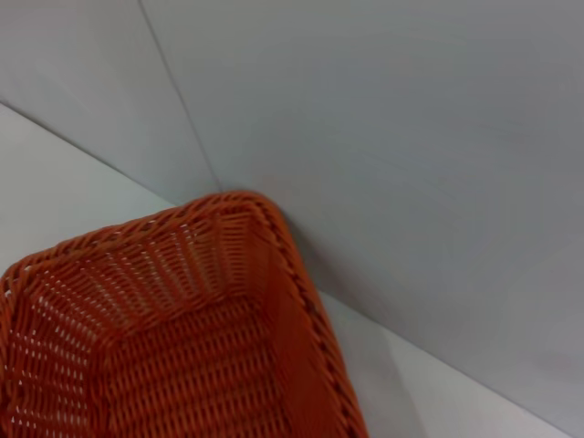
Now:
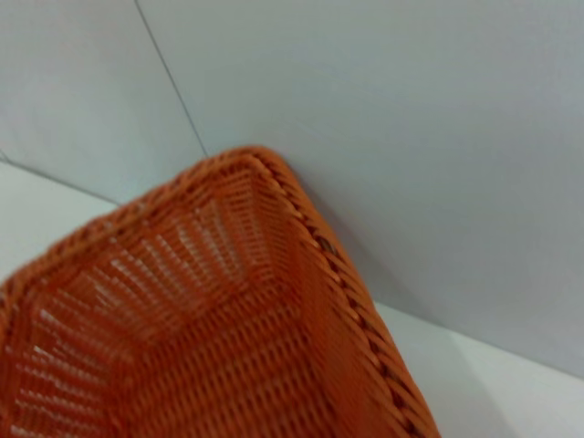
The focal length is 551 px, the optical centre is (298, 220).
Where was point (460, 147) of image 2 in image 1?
[432, 249]
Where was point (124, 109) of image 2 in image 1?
[137, 125]
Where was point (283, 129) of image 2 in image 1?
[283, 187]
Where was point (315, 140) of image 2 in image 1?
[311, 204]
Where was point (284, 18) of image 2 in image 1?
[293, 119]
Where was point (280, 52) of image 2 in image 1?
[287, 139]
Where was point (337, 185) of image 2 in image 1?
[326, 238]
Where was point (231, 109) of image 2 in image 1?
[238, 159]
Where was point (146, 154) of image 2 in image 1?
[154, 162]
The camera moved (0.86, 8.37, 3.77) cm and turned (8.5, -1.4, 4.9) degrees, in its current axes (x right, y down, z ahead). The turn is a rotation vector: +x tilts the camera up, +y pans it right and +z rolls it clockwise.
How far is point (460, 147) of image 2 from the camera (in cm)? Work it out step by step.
In image 1: (432, 249)
Lens distortion: small
With the camera's turn undone = (432, 249) rotated by (-8.5, 1.4, -4.9) degrees = (454, 320)
Shift in y = 320 - 147 = 173 px
Pixels from centre = 320 - 220 = 100 px
Depth = (focal length * move down - pixels from centre * move ahead) / shift = (551 * 8.37 - 100 * 3.77) / 173 = (4611.87 - 377) / 173 = 4234.87 / 173 = 24.5 cm
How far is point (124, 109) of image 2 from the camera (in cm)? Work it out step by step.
In image 1: (137, 125)
Lens distortion: small
With the camera's turn undone = (137, 125) rotated by (-8.5, 1.4, -4.9) degrees = (150, 221)
Shift in y = 221 - 109 = 112 px
Pixels from centre = 221 - 220 = 1 px
Depth = (focal length * move down - pixels from centre * move ahead) / shift = (551 * 8.37 - 1 * 3.77) / 112 = (4611.87 - 3.77) / 112 = 4608.1 / 112 = 41.1 cm
